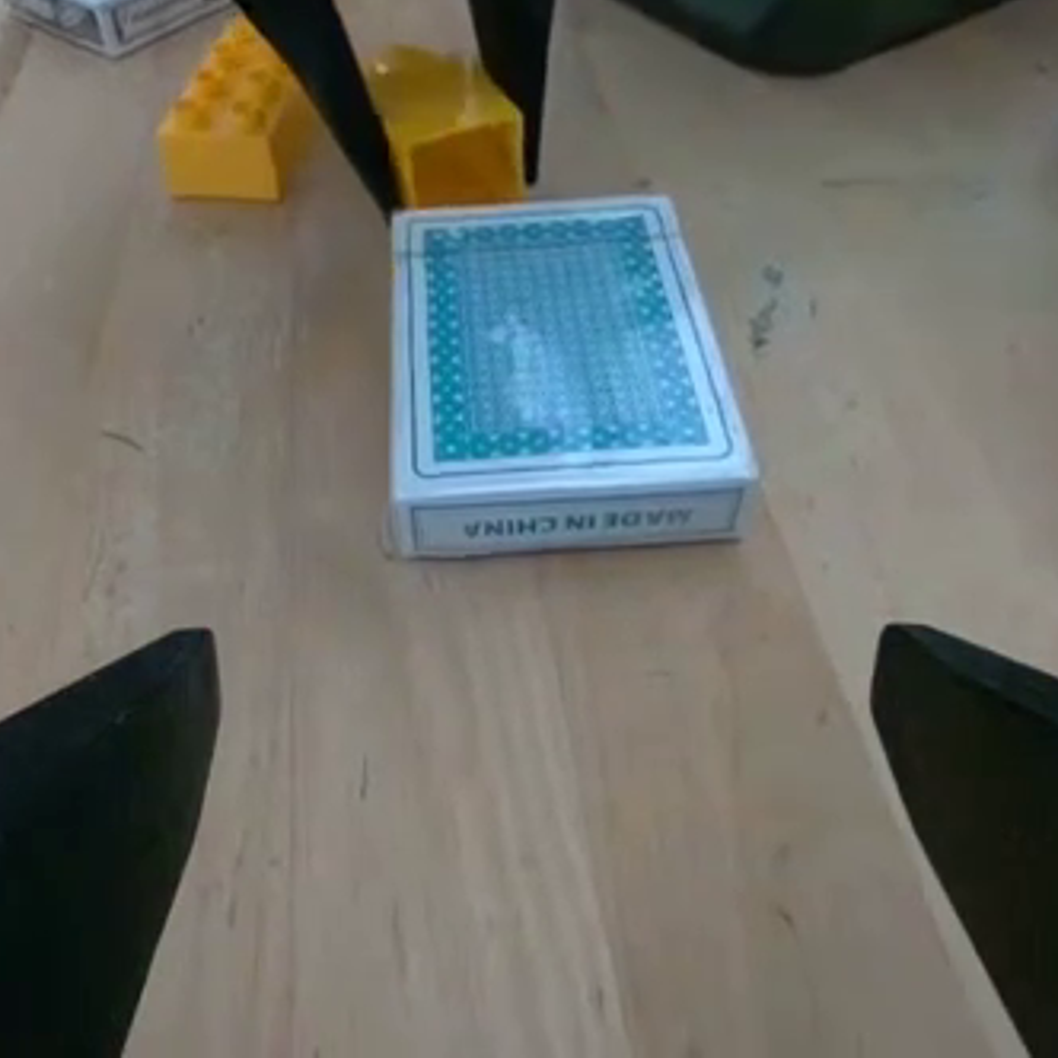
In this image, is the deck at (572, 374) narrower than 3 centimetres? No
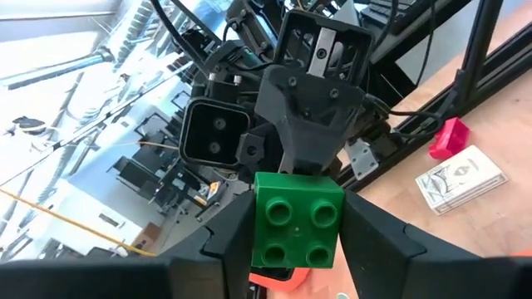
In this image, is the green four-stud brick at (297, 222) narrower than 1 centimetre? No
